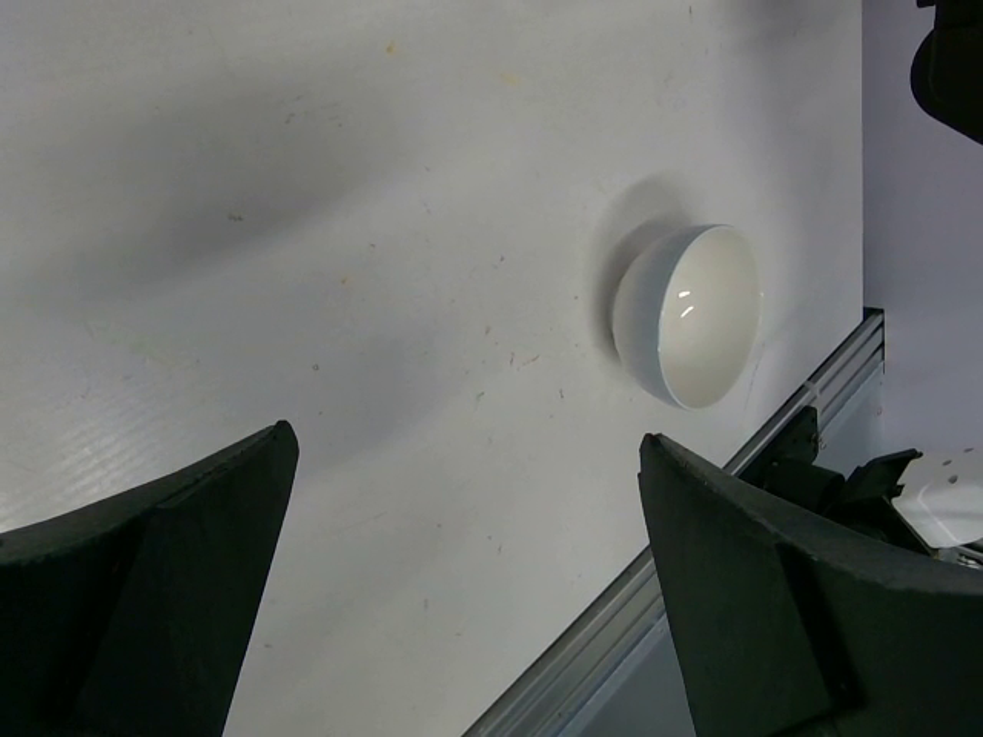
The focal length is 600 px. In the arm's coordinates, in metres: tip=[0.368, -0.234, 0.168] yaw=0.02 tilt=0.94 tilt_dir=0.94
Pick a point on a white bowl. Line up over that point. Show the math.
White bowl: pixel (687, 303)
Spot straight below the gripper: (259, 360)
Gap right in the image ≈ 0.291 m
Gap up in the image ≈ 0.015 m
Image right, in the arm's axes = (cos(yaw), sin(yaw)) = (cos(0.02), sin(0.02)) = (1.000, 0.020)
Image up, in the arm's axes = (-sin(yaw), cos(yaw)) = (-0.020, 1.000)
Move = gap right × image right + gap up × image up = 0.291 × (1.000, 0.020) + 0.015 × (-0.020, 1.000) = (0.291, 0.021) m
Target = tip + move = (0.368, -0.234) + (0.291, 0.021) = (0.659, -0.213) m
Length of the move = √(0.291² + 0.021²) = 0.292 m
Already lined up (within 0.02 m)? 0.292 ≥ 0.02, so no
